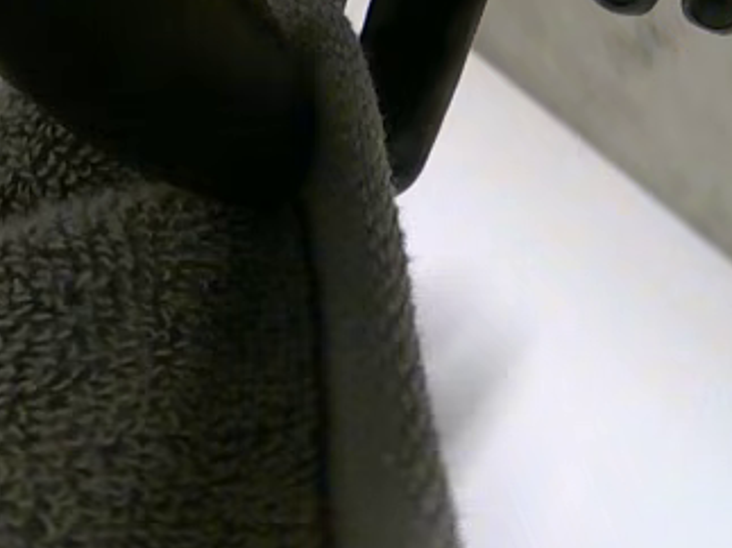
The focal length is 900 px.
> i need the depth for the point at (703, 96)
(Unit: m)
Close to 0.539 metres.
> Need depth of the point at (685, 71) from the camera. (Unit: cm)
Estimated at 54.0 centimetres.
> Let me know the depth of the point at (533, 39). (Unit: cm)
I'd estimate 57.4 centimetres.
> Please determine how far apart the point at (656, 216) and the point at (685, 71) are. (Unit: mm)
approx 89 millimetres
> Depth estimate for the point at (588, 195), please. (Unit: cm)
About 51.3 centimetres.
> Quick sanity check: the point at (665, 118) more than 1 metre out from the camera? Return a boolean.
False
